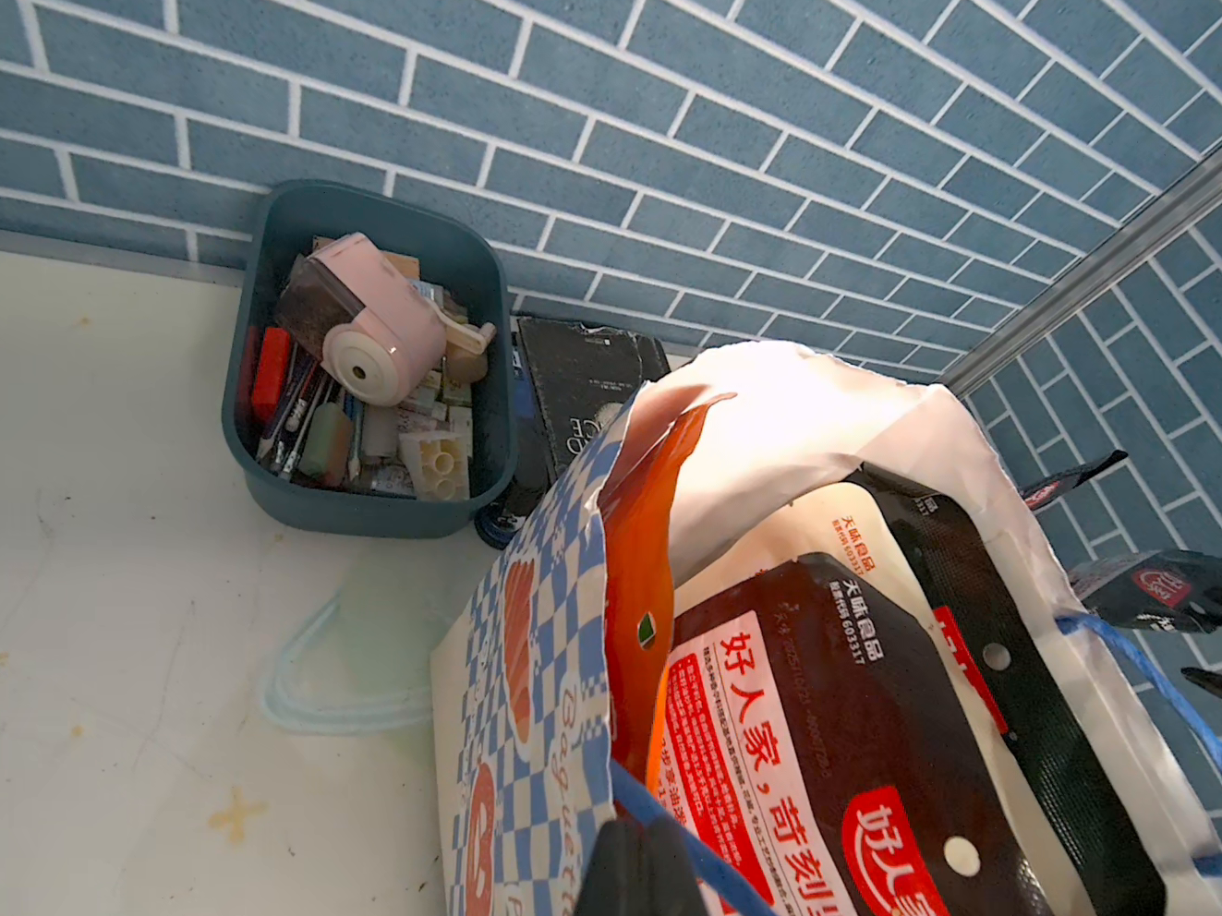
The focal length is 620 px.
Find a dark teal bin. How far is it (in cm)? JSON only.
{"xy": [310, 208], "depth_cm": 44.0}
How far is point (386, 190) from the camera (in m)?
0.457
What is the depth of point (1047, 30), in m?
0.471
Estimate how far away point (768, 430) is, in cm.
22.7
